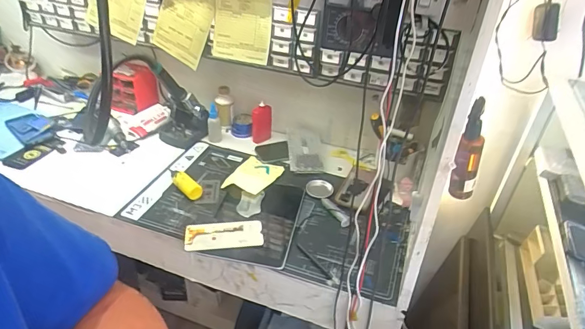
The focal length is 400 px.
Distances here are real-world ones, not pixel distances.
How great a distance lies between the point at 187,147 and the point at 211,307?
65.1cm

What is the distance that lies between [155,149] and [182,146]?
7.4 centimetres

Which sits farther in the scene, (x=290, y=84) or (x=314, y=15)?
(x=290, y=84)

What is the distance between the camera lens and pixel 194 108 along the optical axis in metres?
1.08

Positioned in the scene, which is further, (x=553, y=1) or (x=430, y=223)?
(x=553, y=1)

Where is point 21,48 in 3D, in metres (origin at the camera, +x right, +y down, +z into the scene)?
(-0.901, -0.385, 1.339)

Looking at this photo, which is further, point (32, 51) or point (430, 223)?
point (32, 51)

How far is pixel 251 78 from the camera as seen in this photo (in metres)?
1.12

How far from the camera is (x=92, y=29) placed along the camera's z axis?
1083 millimetres

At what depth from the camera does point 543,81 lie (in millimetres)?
905

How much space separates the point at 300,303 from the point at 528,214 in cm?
66.8

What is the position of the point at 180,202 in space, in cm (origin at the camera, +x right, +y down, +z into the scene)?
(-24.7, 8.3, 89.1)

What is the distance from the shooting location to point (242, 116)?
116.1 cm

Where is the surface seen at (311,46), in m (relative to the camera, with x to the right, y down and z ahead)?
(0.042, -0.253, 0.870)

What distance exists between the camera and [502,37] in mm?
865

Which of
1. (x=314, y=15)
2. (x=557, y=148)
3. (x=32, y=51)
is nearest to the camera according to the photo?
(x=314, y=15)

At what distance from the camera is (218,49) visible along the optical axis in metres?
0.74

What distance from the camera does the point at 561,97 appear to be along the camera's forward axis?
90.2cm

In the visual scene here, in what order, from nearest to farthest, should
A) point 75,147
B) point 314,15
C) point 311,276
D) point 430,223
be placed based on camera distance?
point 430,223 < point 311,276 < point 314,15 < point 75,147

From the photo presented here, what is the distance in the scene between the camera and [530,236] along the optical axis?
1011 millimetres

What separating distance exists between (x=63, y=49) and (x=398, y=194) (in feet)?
3.75

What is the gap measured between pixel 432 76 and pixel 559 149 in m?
0.39

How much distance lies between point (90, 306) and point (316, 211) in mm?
631
